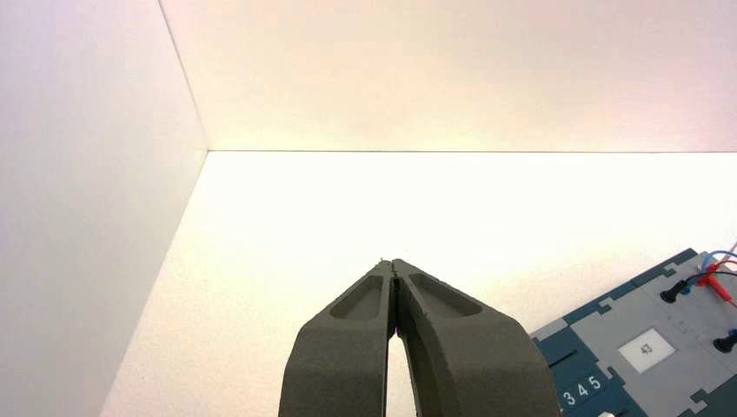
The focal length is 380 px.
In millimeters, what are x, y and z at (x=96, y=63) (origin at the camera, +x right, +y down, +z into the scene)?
(-285, -156, 393)

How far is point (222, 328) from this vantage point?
1.486 feet

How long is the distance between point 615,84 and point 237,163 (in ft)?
2.04

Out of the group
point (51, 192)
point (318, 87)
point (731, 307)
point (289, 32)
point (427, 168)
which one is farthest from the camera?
point (427, 168)

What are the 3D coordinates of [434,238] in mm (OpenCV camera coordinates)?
(97, 39, 544)

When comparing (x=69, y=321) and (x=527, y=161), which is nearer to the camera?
(x=69, y=321)

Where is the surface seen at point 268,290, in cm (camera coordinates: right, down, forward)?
(-12.9, 10.2, 48.7)

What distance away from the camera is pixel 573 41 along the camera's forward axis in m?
0.53

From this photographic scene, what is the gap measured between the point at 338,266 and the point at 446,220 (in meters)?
0.18

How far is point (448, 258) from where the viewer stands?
0.52m

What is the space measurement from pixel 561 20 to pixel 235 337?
23.32 inches

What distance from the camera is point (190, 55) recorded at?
553mm

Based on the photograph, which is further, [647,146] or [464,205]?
[647,146]

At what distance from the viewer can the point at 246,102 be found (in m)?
0.61

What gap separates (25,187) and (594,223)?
0.68 meters

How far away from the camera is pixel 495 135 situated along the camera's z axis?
0.65 m

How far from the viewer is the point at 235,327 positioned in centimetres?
45.4

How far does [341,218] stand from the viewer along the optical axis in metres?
0.57

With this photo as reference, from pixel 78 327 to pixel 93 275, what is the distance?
51 millimetres

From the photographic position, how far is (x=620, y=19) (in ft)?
1.67

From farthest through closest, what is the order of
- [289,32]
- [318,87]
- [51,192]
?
[318,87] → [289,32] → [51,192]

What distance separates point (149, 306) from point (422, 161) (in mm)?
462

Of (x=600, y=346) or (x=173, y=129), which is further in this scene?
(x=173, y=129)
